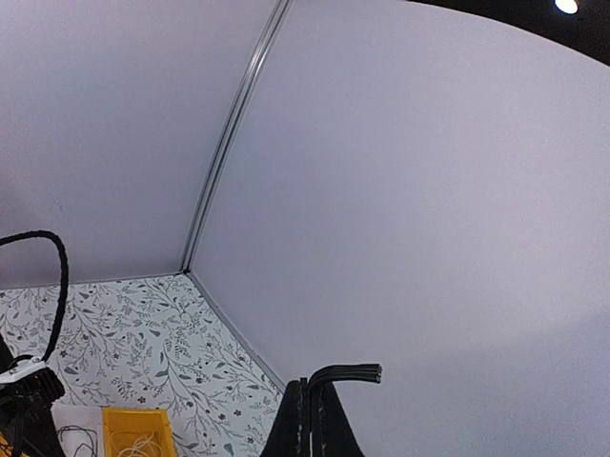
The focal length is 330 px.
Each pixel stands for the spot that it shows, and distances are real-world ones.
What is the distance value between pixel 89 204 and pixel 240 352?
1.859 feet

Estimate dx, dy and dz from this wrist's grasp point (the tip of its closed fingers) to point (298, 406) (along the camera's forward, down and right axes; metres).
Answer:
(-0.017, -0.005, -0.003)

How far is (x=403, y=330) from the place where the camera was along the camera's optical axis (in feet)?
1.904

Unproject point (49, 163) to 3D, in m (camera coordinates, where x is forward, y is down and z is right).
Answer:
(0.593, -0.149, -0.610)

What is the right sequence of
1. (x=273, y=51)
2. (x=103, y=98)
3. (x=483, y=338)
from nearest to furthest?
(x=483, y=338), (x=103, y=98), (x=273, y=51)

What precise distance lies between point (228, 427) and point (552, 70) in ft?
3.018

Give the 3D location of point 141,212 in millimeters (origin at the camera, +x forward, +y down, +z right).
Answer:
(853, -39, -474)

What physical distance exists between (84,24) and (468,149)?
815mm

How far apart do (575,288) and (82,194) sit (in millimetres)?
1061

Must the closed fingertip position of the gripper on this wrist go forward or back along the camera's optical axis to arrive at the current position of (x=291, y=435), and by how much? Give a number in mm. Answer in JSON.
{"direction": "back", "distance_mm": 30}

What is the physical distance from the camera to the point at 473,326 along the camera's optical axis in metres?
0.495

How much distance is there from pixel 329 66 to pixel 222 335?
0.745m

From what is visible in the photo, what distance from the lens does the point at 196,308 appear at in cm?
88.9

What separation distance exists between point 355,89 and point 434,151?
0.751 ft

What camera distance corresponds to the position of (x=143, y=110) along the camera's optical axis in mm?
706

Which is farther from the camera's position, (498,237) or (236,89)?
(236,89)

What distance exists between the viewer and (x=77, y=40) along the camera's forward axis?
499 millimetres

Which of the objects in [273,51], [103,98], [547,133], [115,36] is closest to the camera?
[547,133]

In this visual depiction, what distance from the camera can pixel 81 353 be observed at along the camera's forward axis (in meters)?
0.565

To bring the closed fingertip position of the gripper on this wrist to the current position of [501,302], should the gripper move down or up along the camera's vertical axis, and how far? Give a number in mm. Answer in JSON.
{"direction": "down", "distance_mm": 75}

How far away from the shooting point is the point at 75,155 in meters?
0.636

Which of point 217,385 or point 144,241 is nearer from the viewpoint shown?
point 217,385

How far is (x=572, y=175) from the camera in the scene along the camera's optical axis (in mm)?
389

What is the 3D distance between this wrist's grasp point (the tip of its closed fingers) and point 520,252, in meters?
0.496

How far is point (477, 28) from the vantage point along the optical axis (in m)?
0.471

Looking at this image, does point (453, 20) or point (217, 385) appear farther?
point (217, 385)

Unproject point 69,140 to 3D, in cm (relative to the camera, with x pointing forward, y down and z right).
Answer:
(60.6, -20.2, -55.9)
